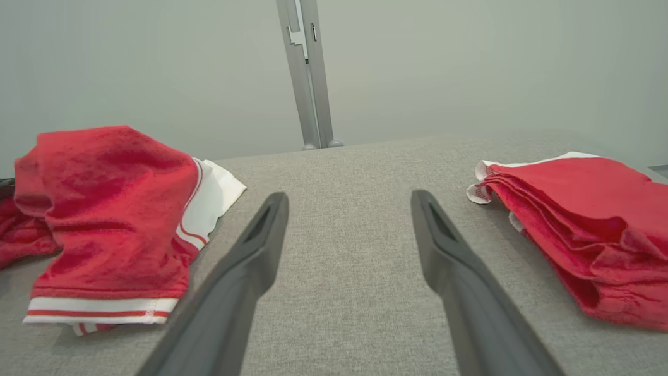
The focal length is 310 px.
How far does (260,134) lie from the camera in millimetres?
739

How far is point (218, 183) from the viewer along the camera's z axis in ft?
1.07

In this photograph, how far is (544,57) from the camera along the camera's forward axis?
0.65m

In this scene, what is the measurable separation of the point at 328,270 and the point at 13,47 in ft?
2.82

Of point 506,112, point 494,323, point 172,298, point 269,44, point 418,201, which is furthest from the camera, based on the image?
point 506,112

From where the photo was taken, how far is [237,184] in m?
0.35

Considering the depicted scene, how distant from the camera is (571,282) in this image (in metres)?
0.20

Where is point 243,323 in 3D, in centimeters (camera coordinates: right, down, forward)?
(-2.1, 3.1, 7.2)

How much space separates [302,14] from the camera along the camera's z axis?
0.61 m

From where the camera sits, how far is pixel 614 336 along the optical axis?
182 mm

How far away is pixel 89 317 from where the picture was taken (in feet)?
0.64

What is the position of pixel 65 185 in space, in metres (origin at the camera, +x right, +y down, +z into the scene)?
(-0.174, -0.002, 0.198)

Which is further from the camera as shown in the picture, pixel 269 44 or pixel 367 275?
pixel 269 44

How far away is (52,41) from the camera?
0.62m

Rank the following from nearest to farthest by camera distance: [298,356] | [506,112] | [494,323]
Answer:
[494,323] → [298,356] → [506,112]

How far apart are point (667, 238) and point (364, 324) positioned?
7.37 inches

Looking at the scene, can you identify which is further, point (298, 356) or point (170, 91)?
point (170, 91)

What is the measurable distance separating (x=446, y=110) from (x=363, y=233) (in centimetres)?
55.0

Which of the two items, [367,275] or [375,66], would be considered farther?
[375,66]

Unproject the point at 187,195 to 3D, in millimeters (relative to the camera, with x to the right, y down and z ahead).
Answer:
(-120, 6, 255)

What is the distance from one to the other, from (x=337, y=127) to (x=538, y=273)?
57.6cm

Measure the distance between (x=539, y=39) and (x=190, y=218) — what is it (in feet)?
2.46

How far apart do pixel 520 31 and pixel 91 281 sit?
79.3 centimetres
